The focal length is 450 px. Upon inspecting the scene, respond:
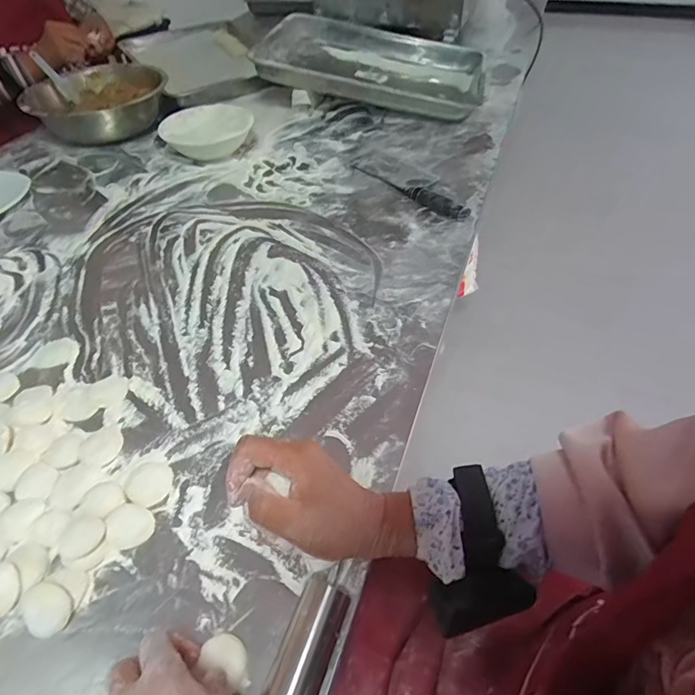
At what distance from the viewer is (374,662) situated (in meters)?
0.449

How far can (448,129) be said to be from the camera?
37.43 inches

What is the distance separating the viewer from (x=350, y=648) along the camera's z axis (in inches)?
17.89

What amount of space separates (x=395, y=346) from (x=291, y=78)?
2.336ft

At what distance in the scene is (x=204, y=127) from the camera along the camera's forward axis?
0.862 meters

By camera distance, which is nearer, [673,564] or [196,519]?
[673,564]

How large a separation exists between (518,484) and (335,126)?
899mm

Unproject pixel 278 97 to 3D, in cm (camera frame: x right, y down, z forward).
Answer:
(-16.3, -58.8, 106.5)

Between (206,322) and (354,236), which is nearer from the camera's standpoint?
(206,322)

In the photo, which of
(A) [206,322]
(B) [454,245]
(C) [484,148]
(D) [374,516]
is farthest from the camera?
(C) [484,148]

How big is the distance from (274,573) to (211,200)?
2.053 ft

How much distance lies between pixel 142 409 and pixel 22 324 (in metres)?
0.253

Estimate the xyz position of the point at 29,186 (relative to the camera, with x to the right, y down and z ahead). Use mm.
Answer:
(-588, -298, 838)

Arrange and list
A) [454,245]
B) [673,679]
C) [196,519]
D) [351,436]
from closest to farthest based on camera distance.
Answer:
[673,679] < [196,519] < [351,436] < [454,245]

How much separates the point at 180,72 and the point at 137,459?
1421mm

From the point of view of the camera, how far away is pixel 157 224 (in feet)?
2.434

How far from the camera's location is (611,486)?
11.14 inches

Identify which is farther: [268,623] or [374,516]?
[268,623]

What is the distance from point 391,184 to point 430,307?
31.9 cm

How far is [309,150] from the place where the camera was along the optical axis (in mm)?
911

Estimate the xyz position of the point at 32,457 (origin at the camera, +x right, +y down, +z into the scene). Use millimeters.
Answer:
(-316, 110, 455)

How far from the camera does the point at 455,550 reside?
0.297 meters

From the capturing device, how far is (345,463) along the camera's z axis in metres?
0.448
